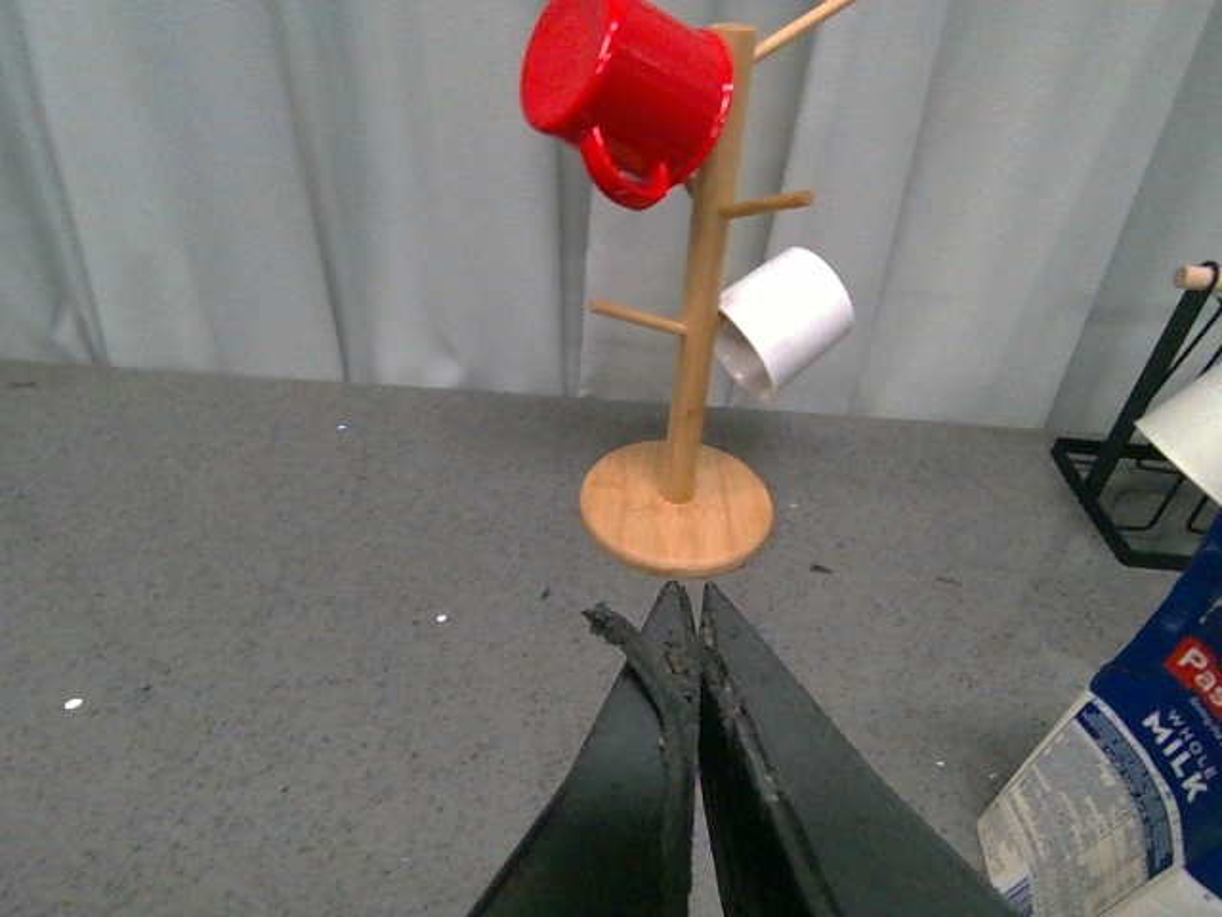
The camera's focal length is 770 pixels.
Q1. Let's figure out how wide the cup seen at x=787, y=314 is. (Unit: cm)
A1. 6.4cm

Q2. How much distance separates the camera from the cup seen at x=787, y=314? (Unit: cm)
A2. 43.1cm

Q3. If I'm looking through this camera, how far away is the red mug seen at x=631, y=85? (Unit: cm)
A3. 31.0cm

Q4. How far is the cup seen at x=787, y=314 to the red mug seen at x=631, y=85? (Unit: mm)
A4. 167mm

